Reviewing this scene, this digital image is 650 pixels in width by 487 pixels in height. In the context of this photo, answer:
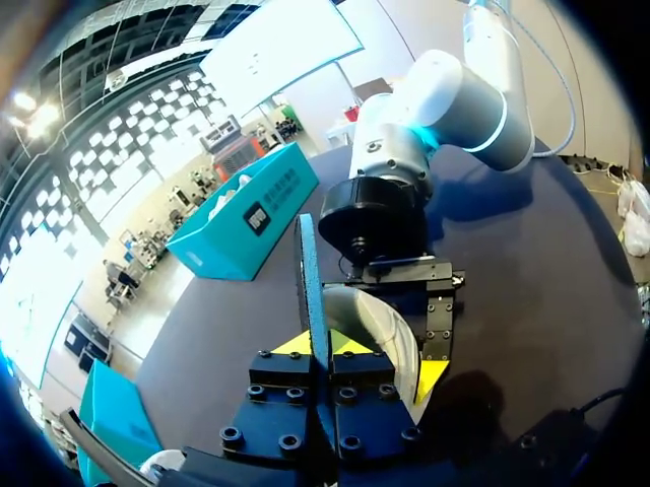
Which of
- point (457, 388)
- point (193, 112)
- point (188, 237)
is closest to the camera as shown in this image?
point (457, 388)

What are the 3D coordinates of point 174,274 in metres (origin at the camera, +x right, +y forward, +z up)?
(-3.205, 3.800, -0.558)

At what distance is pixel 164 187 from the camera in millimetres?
5240

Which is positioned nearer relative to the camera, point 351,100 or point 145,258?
point 351,100

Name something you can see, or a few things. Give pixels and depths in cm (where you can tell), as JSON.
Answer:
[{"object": "shoe", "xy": [381, 320], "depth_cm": 11.8}, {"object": "insole", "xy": [310, 275]}]

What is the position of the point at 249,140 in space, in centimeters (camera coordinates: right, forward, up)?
(-109.0, 275.6, 159.7)

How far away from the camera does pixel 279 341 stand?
26.2cm

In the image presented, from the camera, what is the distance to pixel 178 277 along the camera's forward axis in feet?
11.436

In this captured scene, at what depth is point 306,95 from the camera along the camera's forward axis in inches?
76.87

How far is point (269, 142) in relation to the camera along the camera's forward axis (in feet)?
19.980

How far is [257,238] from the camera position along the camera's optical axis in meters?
0.417

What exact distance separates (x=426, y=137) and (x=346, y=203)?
17.1 cm

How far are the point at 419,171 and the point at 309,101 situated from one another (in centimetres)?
241.2

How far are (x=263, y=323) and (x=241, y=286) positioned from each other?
133 mm

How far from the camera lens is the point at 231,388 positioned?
233 millimetres

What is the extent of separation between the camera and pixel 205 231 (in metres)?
0.328

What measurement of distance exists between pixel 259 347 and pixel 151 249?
23.617ft

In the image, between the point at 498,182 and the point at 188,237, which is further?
the point at 188,237
